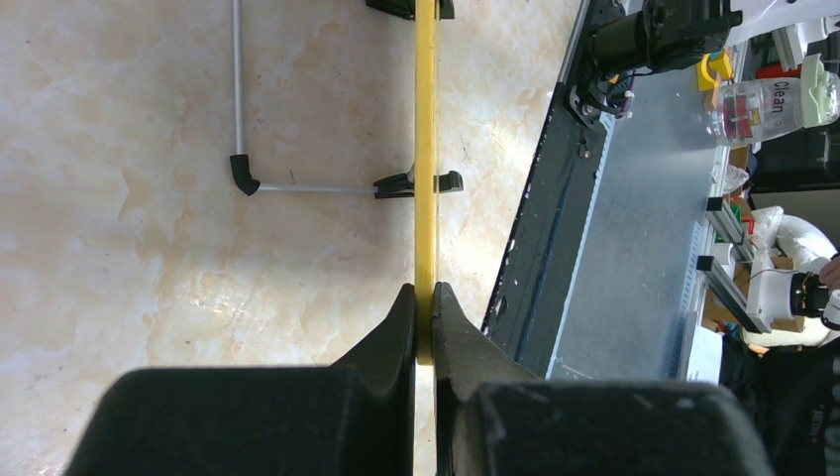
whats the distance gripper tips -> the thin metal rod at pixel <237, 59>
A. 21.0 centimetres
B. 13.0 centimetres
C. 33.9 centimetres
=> A
